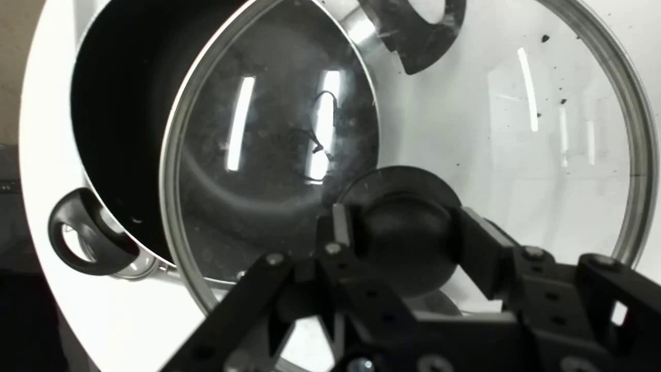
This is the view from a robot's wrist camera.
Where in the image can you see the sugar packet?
no sugar packet visible
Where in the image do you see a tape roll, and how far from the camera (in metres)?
no tape roll in view
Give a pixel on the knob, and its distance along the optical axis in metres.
(x=408, y=243), 0.151 meters
